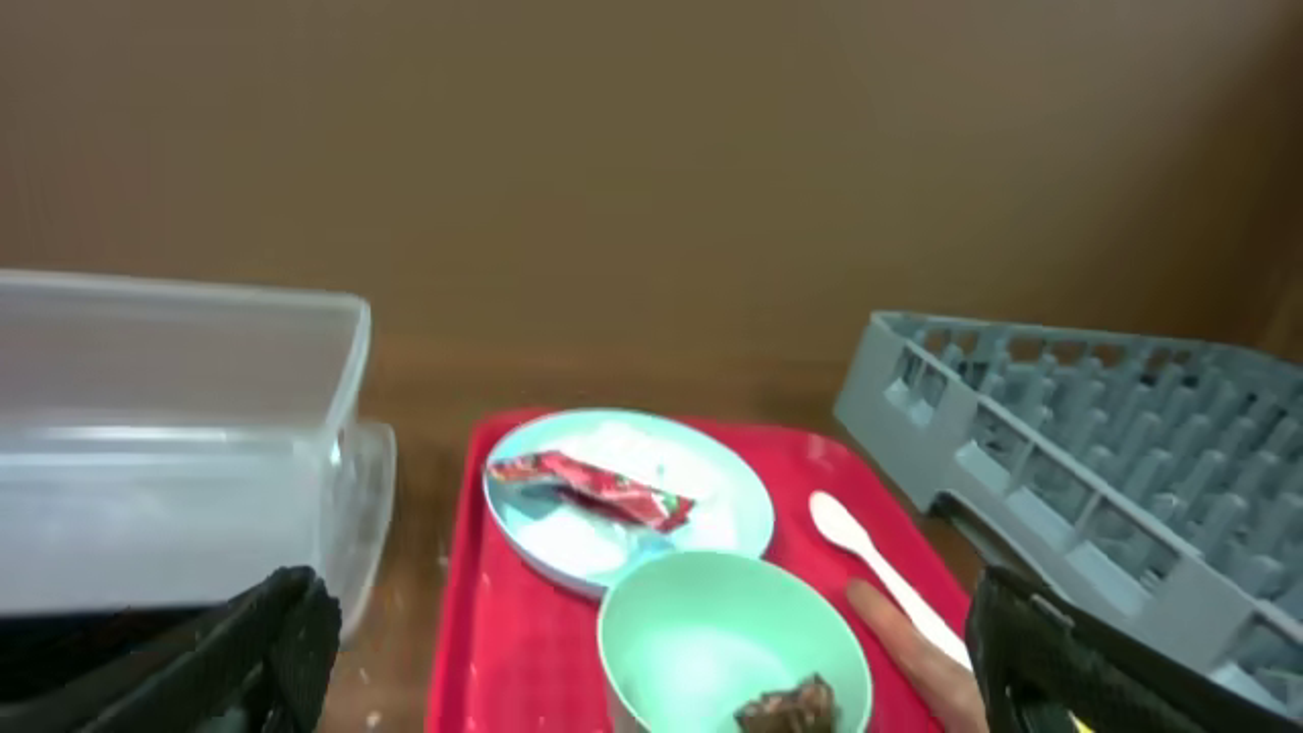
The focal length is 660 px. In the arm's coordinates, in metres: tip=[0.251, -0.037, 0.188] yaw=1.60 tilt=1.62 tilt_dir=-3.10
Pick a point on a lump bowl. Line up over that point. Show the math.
Lump bowl: at (711, 632)
Going straight down, the gripper lands: below the picture
Error right in the picture ≈ 0.061 m
Error up in the picture ≈ 0.184 m
Picture right, in the arm's axes = (cos(yaw), sin(yaw)) = (cos(1.60), sin(1.60)) = (-0.029, 1.000)
Picture up, in the arm's axes = (-sin(yaw), cos(yaw)) = (-1.000, -0.029)
Move = error right × picture right + error up × picture up = 0.061 × (-0.029, 1.000) + 0.184 × (-1.000, -0.029) = (-0.186, 0.056) m
Target = tip + move = (0.251, -0.037) + (-0.186, 0.056) = (0.065, 0.019) m
Distance to move = √((-0.186)² + 0.056²) = 0.194 m
Lined up before moving (within 0.02 m)? 0.194 ≥ 0.02, so no
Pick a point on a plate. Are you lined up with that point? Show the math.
Plate: at (575, 540)
Going straight down, the gripper lands: below the picture
Error right in the picture ≈ -0.015 m
Error up in the picture ≈ 0.236 m
Picture right, in the arm's axes = (cos(yaw), sin(yaw)) = (cos(1.60), sin(1.60)) = (-0.029, 1.000)
Picture up, in the arm's axes = (-sin(yaw), cos(yaw)) = (-1.000, -0.029)
Move = error right × picture right + error up × picture up = -0.015 × (-0.029, 1.000) + 0.236 × (-1.000, -0.029) = (-0.236, -0.022) m
Target = tip + move = (0.251, -0.037) + (-0.236, -0.022) = (0.015, -0.059) m
Distance to move = √((-0.236)² + (-0.022)²) = 0.237 m
Lined up (within 0.02 m)? 0.237 ≥ 0.02, so no
